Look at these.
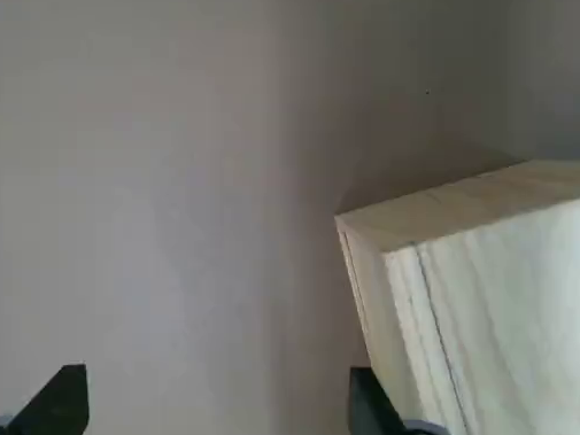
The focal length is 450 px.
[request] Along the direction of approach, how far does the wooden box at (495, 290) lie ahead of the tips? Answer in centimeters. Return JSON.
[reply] {"answer_cm": 22.6}
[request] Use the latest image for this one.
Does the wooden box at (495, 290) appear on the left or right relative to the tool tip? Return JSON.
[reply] {"answer": "right"}
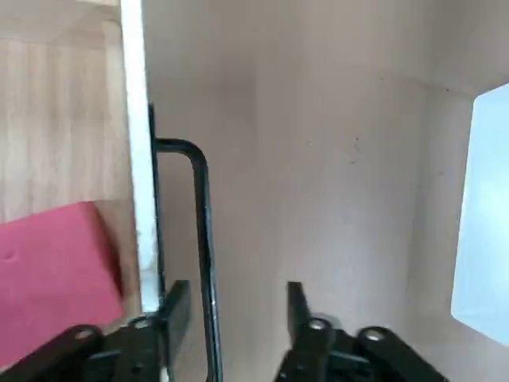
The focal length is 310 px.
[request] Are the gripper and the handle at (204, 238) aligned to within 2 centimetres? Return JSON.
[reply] {"answer": false}
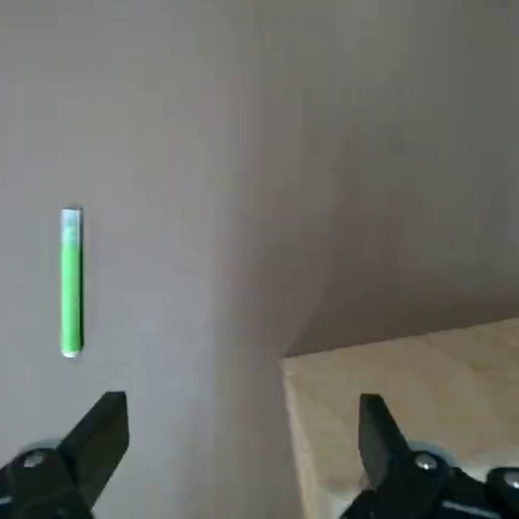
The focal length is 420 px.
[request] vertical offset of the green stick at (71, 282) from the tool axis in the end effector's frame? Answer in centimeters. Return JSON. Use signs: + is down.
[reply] {"down_cm": -0.9}
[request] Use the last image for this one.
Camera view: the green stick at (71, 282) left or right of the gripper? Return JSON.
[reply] {"answer": "left"}
